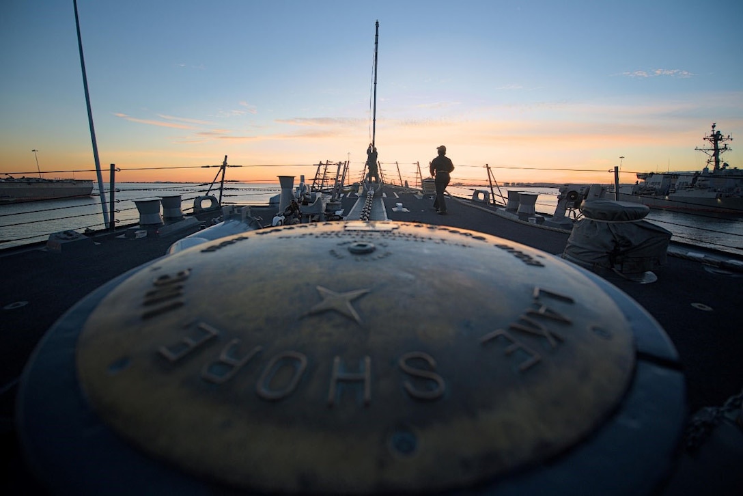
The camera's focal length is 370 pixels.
Report the depth value at the canvas-covered equipment. Answer in a sentence. -> The depth is 337.6 cm.
Report the depth value at the point at (372, 417). Answer in a sentence. -> The depth is 110.5 cm.
Report the depth value at the point at (407, 338). Answer in a sentence. -> The depth is 126.4 cm.
Report the depth value at the point at (379, 367). Answer in a sentence. -> The depth is 119.2 cm.
Report the depth value at the point at (554, 409). Answer in a sentence. -> The depth is 114.4 cm.
Could you tell me how far apart the point at (554, 409) and the canvas-covered equipment at (617, 238) really are? Tell me briefly. -> Close to 286.5 cm.
How far off is the point at (372, 417) from the point at (407, 338)? Answer in a sentence. -> My estimate is 28.1 cm.
